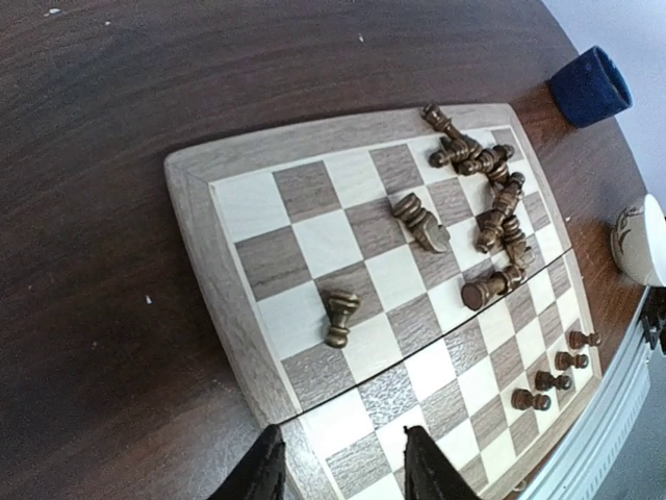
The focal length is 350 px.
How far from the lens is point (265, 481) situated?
0.219 ft

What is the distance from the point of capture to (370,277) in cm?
18.6

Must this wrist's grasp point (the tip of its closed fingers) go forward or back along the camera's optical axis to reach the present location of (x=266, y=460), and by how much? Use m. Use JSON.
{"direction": "back", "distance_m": 0.022}

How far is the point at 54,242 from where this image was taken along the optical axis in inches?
5.71

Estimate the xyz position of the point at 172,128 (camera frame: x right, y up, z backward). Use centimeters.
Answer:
(-10.1, 7.8, -18.1)

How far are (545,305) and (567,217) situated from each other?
13.9 cm

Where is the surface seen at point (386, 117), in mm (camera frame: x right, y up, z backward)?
(28, 92, -212)

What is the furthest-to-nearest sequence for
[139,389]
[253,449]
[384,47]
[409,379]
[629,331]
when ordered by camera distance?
1. [629,331]
2. [384,47]
3. [409,379]
4. [139,389]
5. [253,449]

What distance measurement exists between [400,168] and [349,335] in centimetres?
10.5

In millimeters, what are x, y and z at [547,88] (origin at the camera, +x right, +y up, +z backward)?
(268, 224, -366)

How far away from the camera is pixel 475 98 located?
0.292 metres

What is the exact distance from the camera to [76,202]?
0.502 feet

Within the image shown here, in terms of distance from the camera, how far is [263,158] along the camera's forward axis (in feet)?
0.575

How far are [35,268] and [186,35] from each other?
17.9 centimetres

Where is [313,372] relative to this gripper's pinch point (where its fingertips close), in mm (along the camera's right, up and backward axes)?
(-15, -1, -71)

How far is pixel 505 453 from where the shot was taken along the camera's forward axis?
0.670 feet

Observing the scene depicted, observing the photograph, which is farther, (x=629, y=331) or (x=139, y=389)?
(x=629, y=331)

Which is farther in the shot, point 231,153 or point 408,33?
point 408,33

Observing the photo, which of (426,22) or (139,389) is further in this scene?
(426,22)

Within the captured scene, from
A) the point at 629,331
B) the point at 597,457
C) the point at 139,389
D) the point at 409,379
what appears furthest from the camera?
the point at 629,331

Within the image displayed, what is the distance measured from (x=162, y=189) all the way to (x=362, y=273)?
0.120 m

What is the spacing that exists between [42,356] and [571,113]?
1.819 feet

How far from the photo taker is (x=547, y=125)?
1.120 ft

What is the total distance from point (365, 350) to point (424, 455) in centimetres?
10.3

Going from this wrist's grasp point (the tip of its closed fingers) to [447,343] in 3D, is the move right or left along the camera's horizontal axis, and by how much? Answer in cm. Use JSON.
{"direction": "right", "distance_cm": 6.1}

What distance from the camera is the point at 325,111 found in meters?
0.224

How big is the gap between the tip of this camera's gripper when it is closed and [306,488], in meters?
0.087
